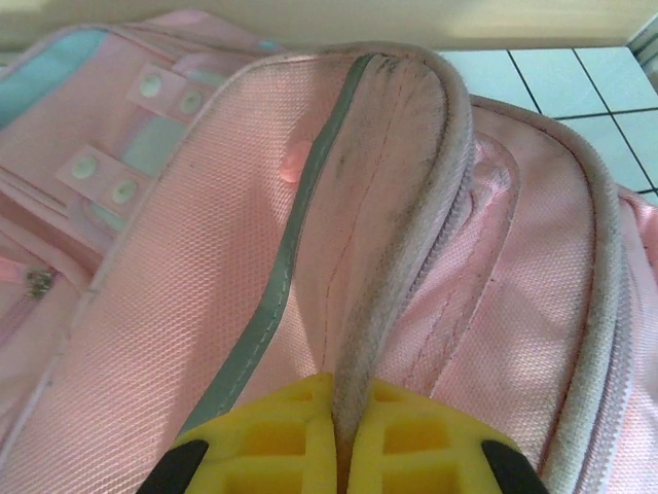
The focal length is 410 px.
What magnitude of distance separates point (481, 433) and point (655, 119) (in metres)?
0.583

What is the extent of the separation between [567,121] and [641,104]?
0.129m

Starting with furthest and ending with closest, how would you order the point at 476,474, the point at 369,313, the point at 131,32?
the point at 131,32 → the point at 369,313 → the point at 476,474

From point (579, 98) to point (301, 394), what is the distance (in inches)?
20.45

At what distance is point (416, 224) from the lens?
85 mm

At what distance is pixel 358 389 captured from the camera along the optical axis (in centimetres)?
7.5

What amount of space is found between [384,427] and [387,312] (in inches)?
0.82

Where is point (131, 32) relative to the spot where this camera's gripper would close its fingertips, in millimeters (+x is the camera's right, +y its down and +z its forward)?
(-154, -203, 219)

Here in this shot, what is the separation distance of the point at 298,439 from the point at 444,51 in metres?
0.456

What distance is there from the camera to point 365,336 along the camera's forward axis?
3.05 inches

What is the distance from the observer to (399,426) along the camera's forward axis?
71mm

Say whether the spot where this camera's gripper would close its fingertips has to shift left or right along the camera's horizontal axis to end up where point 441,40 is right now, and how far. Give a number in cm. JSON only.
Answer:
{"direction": "right", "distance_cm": 12.2}

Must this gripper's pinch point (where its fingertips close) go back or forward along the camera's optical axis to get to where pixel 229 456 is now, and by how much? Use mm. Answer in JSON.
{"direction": "back", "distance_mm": 33}

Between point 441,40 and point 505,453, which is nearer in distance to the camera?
point 505,453

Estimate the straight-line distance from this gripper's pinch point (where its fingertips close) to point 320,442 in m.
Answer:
0.030

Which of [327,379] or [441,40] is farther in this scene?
[441,40]

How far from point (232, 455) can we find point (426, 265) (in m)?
0.050

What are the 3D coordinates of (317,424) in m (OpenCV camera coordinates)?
(-0.002, 0.030, 0.069)

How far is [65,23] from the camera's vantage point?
0.317 metres

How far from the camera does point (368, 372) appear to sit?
2.98 inches

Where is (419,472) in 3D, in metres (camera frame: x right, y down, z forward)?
(0.014, 0.033, 0.059)

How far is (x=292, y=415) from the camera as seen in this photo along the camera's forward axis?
72 mm

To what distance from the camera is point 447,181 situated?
0.090m

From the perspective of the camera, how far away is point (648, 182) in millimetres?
438

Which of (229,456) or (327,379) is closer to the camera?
(229,456)

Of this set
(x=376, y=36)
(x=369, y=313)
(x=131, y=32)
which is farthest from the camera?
(x=376, y=36)

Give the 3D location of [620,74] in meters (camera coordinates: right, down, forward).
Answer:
(0.361, -0.215, 0.496)
